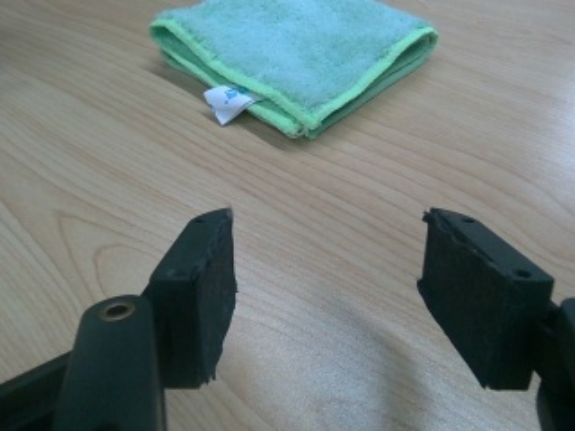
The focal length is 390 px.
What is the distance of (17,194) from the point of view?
17.3 cm

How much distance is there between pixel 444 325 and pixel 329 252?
0.204ft

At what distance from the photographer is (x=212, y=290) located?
0.078 metres

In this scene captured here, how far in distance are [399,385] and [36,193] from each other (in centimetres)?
16.7

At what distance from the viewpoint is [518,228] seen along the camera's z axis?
0.495 ft

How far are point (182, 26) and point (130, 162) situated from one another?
0.088 metres

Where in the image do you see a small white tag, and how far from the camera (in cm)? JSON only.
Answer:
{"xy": [225, 101], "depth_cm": 19.6}

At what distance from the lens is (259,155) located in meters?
0.186

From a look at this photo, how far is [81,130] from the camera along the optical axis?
0.669ft

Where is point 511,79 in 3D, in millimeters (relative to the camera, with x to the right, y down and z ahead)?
(130, -79, 223)

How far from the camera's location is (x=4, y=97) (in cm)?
22.8

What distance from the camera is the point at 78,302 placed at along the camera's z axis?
0.137 meters

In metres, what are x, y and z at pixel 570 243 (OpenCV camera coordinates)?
(0.108, 0.011, 0.146)

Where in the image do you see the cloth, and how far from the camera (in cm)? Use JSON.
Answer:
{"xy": [302, 49], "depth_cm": 21.4}

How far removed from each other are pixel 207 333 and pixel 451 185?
132 millimetres

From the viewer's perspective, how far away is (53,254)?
151 mm

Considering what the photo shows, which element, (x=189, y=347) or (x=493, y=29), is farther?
(x=493, y=29)

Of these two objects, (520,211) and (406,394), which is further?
(520,211)

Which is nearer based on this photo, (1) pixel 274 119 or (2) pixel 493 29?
(1) pixel 274 119
